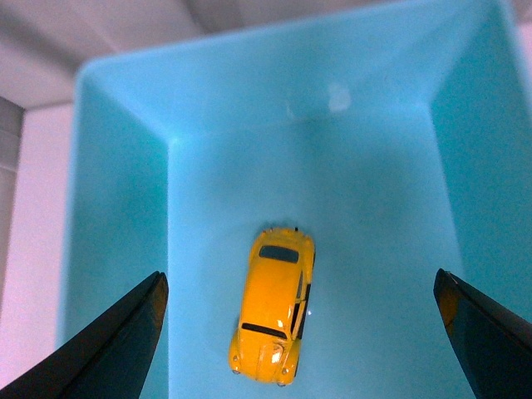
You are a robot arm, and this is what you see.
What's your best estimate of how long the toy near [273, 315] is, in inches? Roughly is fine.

4 in.

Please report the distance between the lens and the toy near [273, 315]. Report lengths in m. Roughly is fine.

0.20 m.

